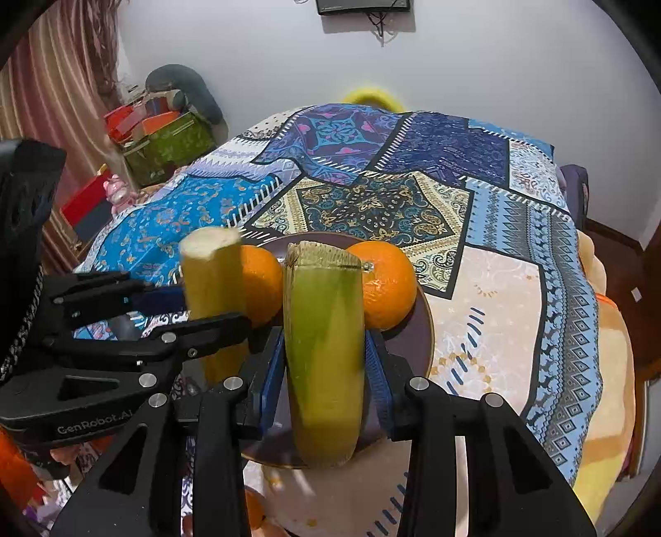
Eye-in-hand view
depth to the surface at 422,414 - 2.5in.
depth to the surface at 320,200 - 12.4in.
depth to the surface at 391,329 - 7.0in.
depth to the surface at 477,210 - 10.6in.
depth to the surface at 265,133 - 17.0in.
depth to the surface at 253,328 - 7.8in.
